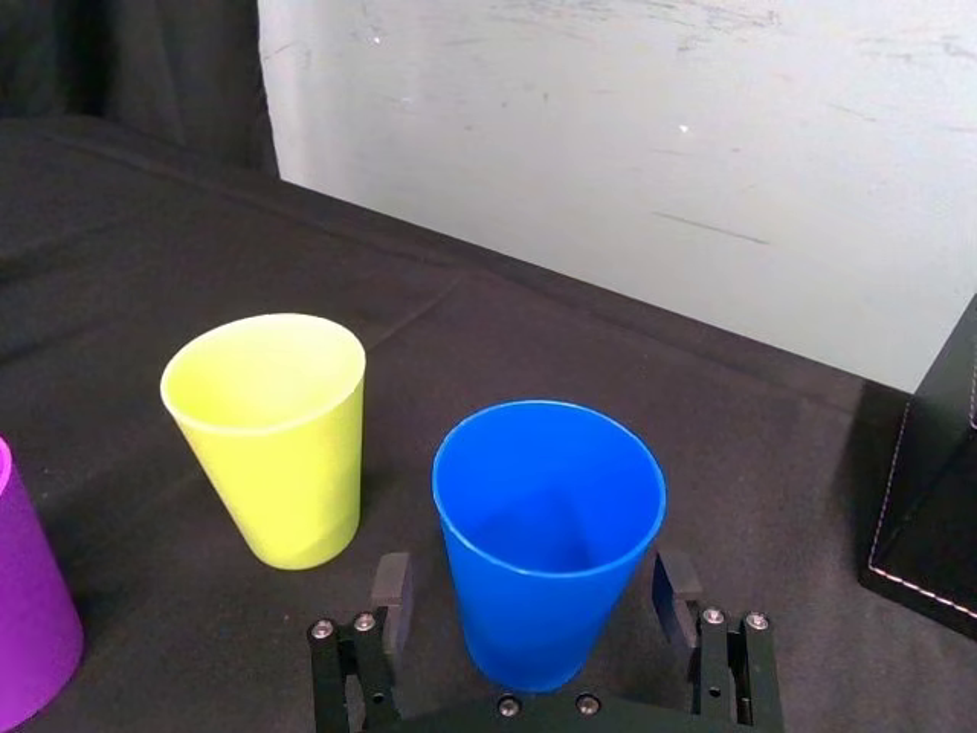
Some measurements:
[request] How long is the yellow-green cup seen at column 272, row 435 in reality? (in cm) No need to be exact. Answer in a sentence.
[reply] In the real world, the longest dimension of the yellow-green cup seen at column 272, row 435 is about 9 centimeters.
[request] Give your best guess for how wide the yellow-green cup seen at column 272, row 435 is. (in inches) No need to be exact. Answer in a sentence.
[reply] The breadth of the yellow-green cup seen at column 272, row 435 is about 2 inches.
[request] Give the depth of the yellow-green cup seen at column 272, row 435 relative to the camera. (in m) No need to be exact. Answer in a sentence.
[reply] From the viewpoint of this photo, the yellow-green cup seen at column 272, row 435 is 0.17 meters away.
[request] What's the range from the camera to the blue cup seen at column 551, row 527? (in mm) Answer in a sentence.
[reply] The range from the camera to the blue cup seen at column 551, row 527 is 212 millimeters.
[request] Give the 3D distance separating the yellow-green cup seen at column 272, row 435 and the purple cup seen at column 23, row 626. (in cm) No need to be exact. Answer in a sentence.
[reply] The direct distance between the yellow-green cup seen at column 272, row 435 and the purple cup seen at column 23, row 626 works out to 9 centimeters.
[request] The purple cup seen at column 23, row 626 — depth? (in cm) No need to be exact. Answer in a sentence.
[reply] The distance from the camera to the purple cup seen at column 23, row 626 is 17 centimeters.
